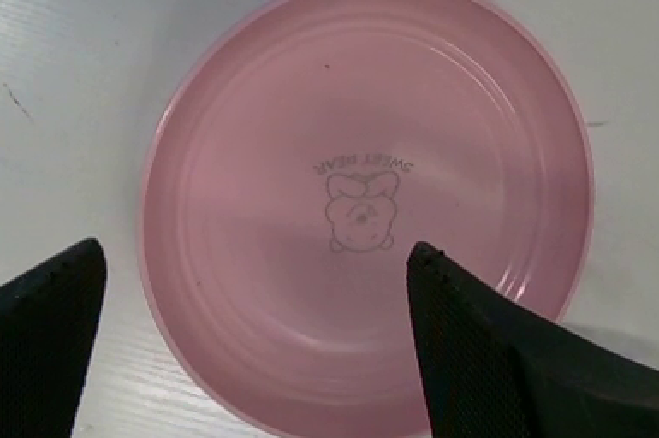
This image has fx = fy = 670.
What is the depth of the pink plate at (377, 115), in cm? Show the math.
Actual span ~ 19.8 cm
Edge pixels: (180, 360), (539, 48)
Apparent span = sqrt((539 - 180)**2 + (360 - 48)**2) = 476 px
Depth = focal length * actual span / apparent span = 670 * 19.8 / 476 = 27.9 cm
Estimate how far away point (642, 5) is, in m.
0.316
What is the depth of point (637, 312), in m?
0.342
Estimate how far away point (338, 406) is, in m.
0.300
